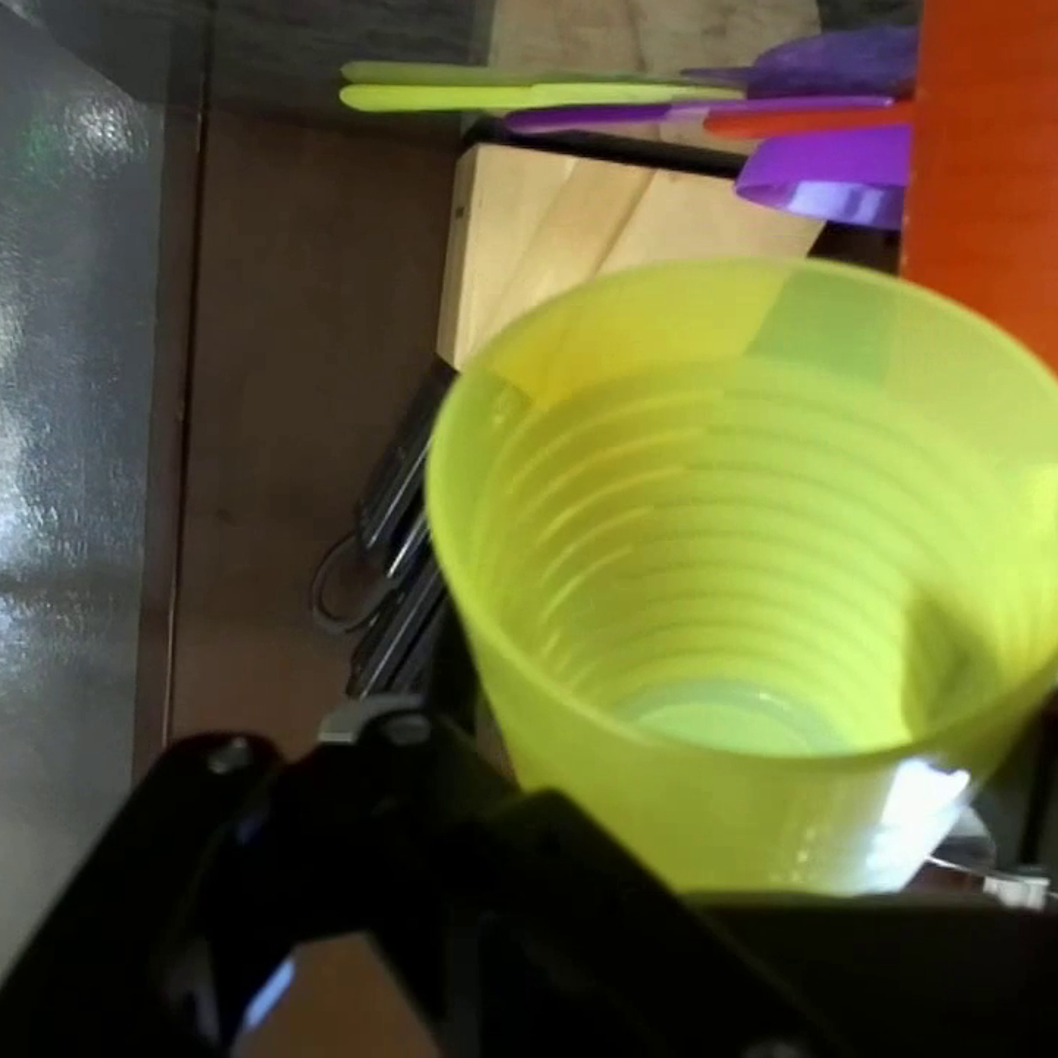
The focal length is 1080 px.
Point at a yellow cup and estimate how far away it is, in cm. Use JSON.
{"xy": [772, 494], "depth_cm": 17.4}
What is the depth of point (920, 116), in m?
0.183
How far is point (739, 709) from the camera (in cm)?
20.1
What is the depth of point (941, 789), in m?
0.119
